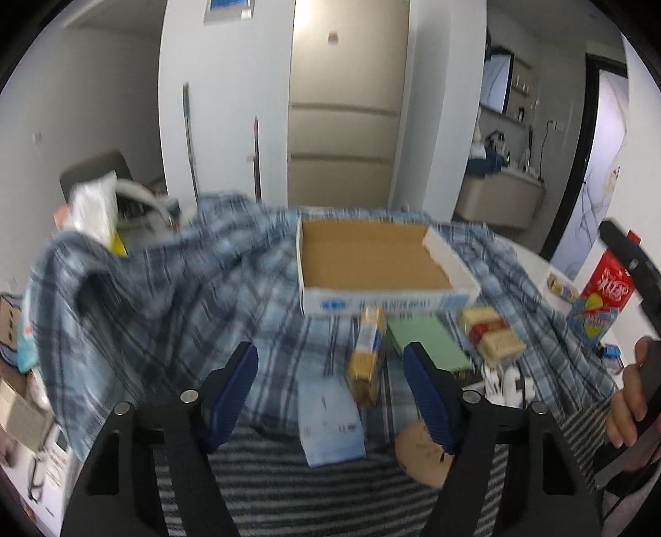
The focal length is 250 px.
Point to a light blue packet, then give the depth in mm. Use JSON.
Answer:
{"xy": [331, 421], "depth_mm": 154}

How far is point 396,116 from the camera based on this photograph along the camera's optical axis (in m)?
0.984

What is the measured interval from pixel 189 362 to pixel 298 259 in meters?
0.175

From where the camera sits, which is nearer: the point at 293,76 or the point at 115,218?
the point at 115,218

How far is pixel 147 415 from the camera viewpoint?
5.6 cm

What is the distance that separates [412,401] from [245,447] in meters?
0.157

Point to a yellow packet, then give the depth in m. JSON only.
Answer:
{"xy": [366, 359], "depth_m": 0.193}

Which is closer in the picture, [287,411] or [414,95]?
[287,411]

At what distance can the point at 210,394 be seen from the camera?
7.0cm

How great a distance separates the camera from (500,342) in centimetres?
24.1

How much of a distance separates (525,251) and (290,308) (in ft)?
1.968

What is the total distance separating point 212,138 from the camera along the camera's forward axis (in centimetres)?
135.3

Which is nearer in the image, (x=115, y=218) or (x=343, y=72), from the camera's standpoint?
(x=115, y=218)

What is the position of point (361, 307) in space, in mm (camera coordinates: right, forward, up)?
(35, 290, -33)

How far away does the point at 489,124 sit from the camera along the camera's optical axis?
140.0cm

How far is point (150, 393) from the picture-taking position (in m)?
0.164

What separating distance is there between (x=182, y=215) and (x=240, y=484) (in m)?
0.541

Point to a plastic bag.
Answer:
(93, 211)

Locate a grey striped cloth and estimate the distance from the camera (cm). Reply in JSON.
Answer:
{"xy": [297, 492], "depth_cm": 12.4}

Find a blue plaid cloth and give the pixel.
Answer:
(174, 297)

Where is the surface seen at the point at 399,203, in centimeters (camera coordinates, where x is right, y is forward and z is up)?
(48.8, 170.4, 53.8)

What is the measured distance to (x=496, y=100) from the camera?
1.313 meters
